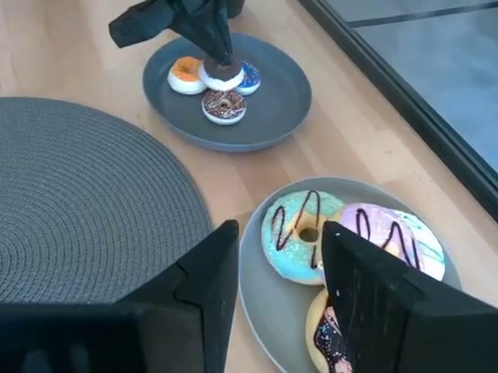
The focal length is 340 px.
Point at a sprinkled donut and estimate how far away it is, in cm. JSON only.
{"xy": [223, 104], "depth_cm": 36.8}
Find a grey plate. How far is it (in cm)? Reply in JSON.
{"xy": [276, 299], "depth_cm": 27.2}
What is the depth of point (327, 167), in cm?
36.7
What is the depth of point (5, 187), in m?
0.294
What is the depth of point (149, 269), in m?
0.273
